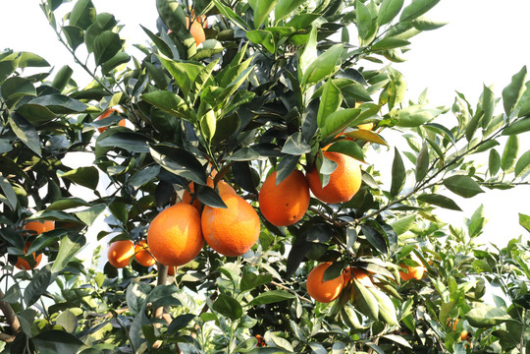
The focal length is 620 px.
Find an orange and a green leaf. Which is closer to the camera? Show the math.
Orange: pixel (231, 223), depth ≈ 75.3 cm
Green leaf: pixel (60, 103), depth ≈ 90.0 cm
Comparison: 75.3 < 90.0
Closer to the camera: orange
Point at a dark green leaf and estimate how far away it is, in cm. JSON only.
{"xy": [179, 162], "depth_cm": 74.8}
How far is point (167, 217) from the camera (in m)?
0.767
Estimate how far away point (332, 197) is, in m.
0.782
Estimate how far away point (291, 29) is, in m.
0.757
